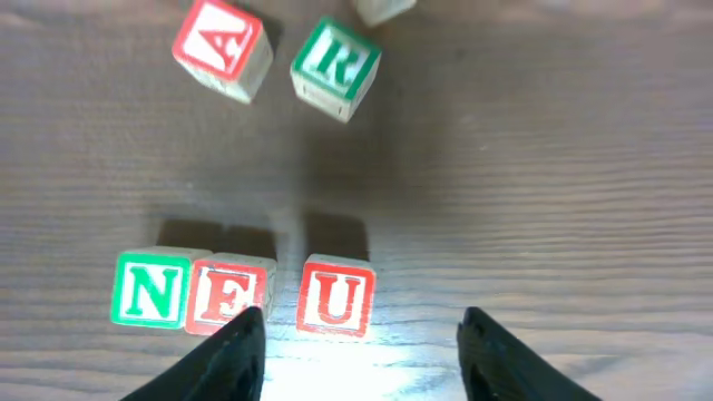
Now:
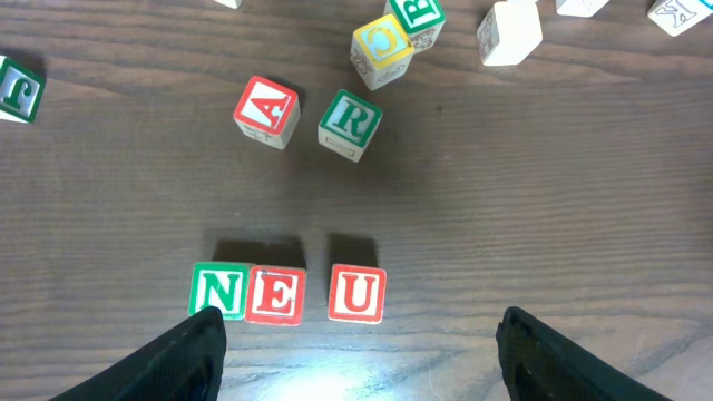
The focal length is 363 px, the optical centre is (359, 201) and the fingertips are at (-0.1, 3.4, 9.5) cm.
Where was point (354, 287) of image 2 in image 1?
[332, 292]
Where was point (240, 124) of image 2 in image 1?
[184, 65]
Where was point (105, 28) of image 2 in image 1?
out of view
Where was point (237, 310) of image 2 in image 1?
[175, 316]
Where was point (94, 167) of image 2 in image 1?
[2, 120]
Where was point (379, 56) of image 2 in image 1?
out of view
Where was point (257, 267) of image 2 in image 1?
[203, 261]
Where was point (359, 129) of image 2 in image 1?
[346, 76]
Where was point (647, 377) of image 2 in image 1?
out of view
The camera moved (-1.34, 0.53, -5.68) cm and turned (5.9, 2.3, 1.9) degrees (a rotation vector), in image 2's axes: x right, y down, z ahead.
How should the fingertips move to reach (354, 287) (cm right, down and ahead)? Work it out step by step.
Match in image 1: (332, 292)
Lens distortion: small
With the camera's turn undone = (332, 292) rotated by (-5.9, -2.3, -1.9) degrees = (320, 334)
Shift in y = 334 − 287 = 47 px
Pixels from centre = 334 − 201 = 133 px
Depth = (focal length × move down − pixels from centre × move ahead) ÷ shift = (363 × 0.53 − 133 × (-5.68)) ÷ 47 = (192.39 − (-755.44)) ÷ 47 = 947.83 ÷ 47 = 20.2 cm
Right of the camera = (x − centre x) × depth ÷ focal length = (354 − 359) × 20.2 ÷ 363 = -0.3 cm
Down from the camera = (y − centre y) × depth ÷ focal length = (287 − 201) × 20.2 ÷ 363 = 4.8 cm
From the fingertips = (right, down, depth) − fingertips = (-0.3, 4.8, 20.2) − (-0.1, 3.4, 9.5) = (-0.2, 1.4, 10.7) cm
Would closing now pinch that exact spot? no
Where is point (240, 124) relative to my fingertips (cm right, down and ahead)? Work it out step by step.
Match in image 1: (184, 65)
Lens distortion: small
With the camera's turn undone = (184, 65) rotated by (-5.9, -2.3, -1.9) degrees = (168, 110)
Shift in x = 168 − 240 = -72 px
Pixels from centre = 168 − 359 = -191 px
Depth = (focal length × move right − pixels from centre × move ahead) ÷ shift = (363 × (-1.34) − (-191) × (-5.68)) ÷ (-72) = (-486.42 − 1084.88) ÷ (-72) = -1571.3 ÷ (-72) = 21.8 cm
Right of the camera = (x − centre x) × depth ÷ focal length = (240 − 359) × 21.8 ÷ 363 = -7.1 cm
Down from the camera = (y − centre y) × depth ÷ focal length = (124 − 201) × 21.8 ÷ 363 = -4.6 cm
From the fingertips = (right, down, depth) − fingertips = (-7.1, -4.6, 21.8) − (-0.1, 3.4, 9.5) = (-7.0, -8.0, 12.3) cm
Would closing now pinch that exact spot? no
